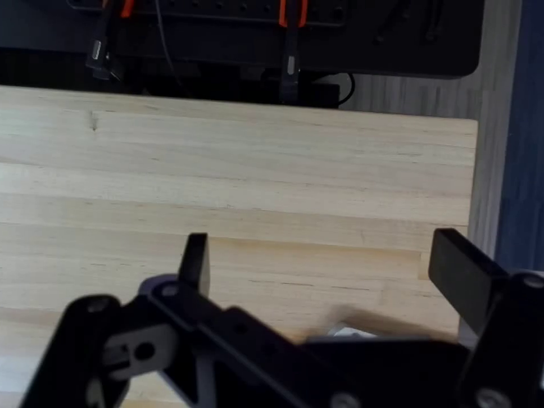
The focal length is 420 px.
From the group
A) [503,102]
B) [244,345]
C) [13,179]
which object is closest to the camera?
[244,345]

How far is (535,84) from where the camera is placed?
1219mm

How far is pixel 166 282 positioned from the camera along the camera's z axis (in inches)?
4.60

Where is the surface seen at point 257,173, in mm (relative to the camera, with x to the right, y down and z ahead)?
(-17, -34, 467)

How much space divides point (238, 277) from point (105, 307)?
0.37 meters

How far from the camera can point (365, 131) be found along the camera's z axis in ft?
1.56

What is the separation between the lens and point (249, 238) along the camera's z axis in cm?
47.2

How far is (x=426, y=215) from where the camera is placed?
1.610 feet

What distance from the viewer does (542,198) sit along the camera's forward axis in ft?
4.05

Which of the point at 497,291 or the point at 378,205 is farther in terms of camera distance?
the point at 378,205

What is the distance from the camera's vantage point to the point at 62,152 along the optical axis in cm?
44.8

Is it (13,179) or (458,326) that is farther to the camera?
(458,326)

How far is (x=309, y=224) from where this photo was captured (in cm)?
47.7

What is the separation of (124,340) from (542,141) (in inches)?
54.41

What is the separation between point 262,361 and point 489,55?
1.37 m

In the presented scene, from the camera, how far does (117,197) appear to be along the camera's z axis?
0.46 m

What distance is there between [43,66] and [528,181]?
1383 mm

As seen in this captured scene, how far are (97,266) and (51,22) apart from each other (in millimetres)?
322

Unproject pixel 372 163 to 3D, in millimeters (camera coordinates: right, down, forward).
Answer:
(112, -46, 478)

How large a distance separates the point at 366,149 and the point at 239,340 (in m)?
0.41

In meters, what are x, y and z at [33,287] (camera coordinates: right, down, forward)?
(-0.271, 0.095, 0.454)

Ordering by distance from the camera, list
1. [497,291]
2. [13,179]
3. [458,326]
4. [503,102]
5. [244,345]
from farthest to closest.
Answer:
1. [503,102]
2. [458,326]
3. [13,179]
4. [497,291]
5. [244,345]
